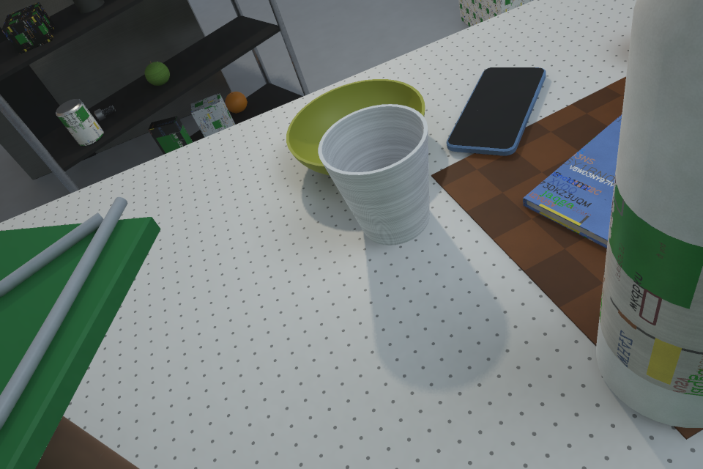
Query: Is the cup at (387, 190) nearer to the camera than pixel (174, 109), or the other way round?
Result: The cup at (387, 190) sits closer.
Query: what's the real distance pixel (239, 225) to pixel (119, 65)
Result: ~62.4in
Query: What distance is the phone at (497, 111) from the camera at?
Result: That's 21.4in.
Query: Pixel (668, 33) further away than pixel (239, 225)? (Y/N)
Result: N
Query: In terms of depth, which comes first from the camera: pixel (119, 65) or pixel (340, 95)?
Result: The nearer one is pixel (340, 95).
